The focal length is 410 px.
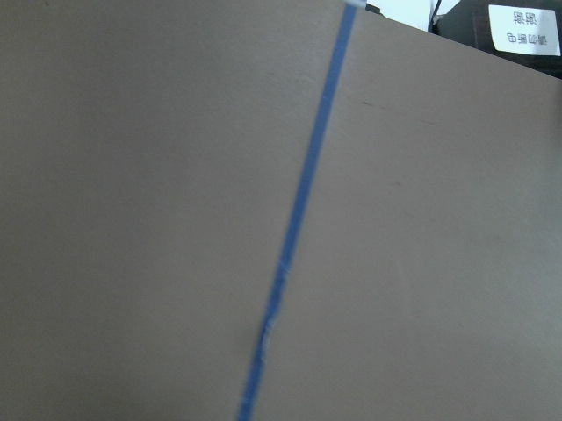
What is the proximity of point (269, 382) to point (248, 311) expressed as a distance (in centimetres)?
5.4

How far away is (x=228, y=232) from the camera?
30.0cm

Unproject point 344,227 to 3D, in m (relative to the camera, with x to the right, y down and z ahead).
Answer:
(0.049, 0.014, 0.318)

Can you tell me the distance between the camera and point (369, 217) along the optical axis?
1.061 ft

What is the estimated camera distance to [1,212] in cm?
27.1

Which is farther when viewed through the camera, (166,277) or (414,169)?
(414,169)

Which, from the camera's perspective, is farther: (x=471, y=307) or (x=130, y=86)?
(x=471, y=307)

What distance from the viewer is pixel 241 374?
29.3cm

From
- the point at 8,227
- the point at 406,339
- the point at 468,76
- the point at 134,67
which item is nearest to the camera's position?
the point at 8,227

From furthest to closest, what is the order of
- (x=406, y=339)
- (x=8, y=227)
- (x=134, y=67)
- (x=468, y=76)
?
(x=468, y=76), (x=406, y=339), (x=134, y=67), (x=8, y=227)

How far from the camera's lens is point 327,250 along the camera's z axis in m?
0.314

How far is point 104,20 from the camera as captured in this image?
29.5 cm

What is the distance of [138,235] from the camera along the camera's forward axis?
28.7cm

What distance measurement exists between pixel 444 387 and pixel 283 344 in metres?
0.138

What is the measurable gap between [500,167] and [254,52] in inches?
9.12

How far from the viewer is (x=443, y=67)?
0.349 metres

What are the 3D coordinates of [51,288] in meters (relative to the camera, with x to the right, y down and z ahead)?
(-0.155, 0.054, 0.273)

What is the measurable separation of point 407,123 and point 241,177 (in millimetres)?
147

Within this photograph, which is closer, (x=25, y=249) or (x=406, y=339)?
(x=25, y=249)

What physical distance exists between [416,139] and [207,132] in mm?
171

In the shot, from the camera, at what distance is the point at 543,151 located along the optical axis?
1.194 feet

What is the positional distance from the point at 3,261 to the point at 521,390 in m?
0.408

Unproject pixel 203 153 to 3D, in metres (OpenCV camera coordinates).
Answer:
(-0.058, -0.041, 0.301)
